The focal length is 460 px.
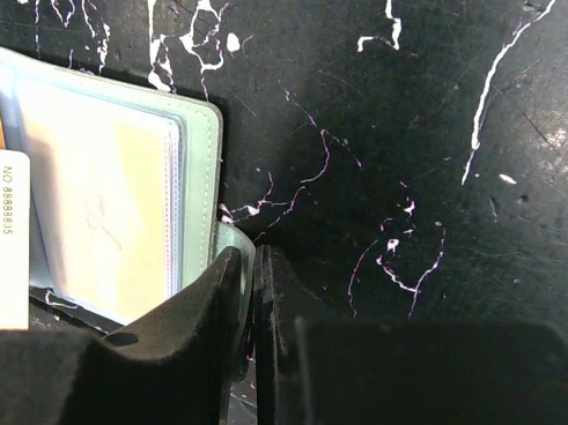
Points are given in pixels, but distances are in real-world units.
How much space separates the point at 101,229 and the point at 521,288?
0.447 ft

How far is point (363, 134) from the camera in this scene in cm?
12.2

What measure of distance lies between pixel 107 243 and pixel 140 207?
0.03 metres

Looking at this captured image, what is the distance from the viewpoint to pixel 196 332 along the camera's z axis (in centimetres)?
7.6

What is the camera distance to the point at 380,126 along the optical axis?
0.12 m

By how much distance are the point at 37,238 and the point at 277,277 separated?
11.5 cm

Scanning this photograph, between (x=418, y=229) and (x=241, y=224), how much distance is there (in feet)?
0.18

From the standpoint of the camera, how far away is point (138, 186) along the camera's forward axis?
5.74 inches

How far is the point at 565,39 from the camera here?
97mm

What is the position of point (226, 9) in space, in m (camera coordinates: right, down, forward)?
(-0.015, -0.053, 0.117)

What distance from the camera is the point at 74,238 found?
16.8 centimetres

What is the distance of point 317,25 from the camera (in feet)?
0.37

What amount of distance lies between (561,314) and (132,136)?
135 millimetres

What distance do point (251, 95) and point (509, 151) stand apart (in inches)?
2.69

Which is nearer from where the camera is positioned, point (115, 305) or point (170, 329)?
point (170, 329)

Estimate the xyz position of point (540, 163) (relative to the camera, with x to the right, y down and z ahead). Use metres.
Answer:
(0.062, -0.012, 0.111)

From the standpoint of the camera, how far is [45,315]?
0.23 m

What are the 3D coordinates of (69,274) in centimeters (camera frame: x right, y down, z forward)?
(-8.5, 2.5, 17.9)

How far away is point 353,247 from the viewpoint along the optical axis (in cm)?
14.0

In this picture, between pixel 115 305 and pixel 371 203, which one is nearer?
pixel 371 203

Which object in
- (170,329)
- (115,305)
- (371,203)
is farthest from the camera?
(115,305)

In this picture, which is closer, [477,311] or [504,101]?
[504,101]

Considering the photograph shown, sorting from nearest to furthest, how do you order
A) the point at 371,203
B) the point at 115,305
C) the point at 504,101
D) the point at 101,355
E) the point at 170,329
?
the point at 101,355, the point at 170,329, the point at 504,101, the point at 371,203, the point at 115,305
